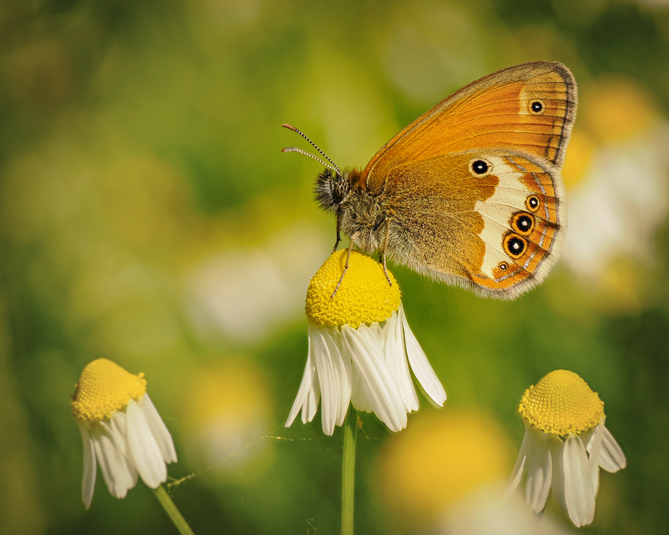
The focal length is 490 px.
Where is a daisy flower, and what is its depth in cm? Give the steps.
Pixel: (361, 348)
Endpoints: (343, 249), (391, 430)
Size in the image = √((391 − 343)² + (430 − 249)²) = 187 px
Actual size ≈ 1.6 cm
Distance from the camera = focal length × actual size ÷ size in the image = 490 × 1.6 ÷ 187 = 4.2 cm
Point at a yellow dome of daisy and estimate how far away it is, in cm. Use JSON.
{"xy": [351, 292], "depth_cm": 4.2}
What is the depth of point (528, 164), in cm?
5.2
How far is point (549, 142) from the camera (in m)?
0.05
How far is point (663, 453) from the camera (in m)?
0.05
